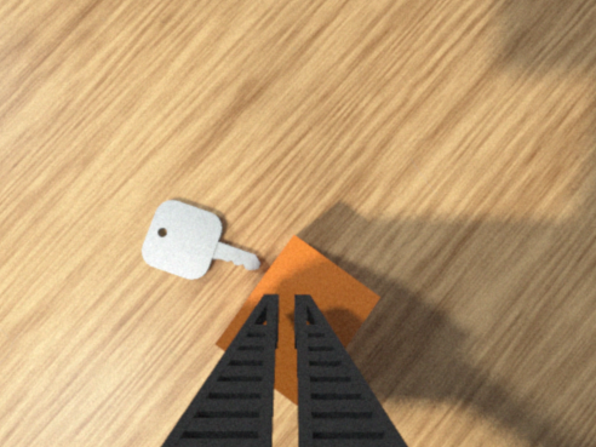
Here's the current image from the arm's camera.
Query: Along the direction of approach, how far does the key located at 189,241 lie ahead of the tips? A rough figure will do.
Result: Around 4 centimetres to go.
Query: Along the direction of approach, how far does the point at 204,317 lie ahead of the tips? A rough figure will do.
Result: Around 2 centimetres to go.
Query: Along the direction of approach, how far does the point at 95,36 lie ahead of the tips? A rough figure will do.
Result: Around 10 centimetres to go.
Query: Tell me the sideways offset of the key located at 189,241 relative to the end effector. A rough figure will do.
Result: Looks like 4 centimetres left.
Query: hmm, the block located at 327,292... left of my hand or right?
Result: My answer: right.
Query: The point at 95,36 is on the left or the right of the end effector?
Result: Left for the point at 95,36.
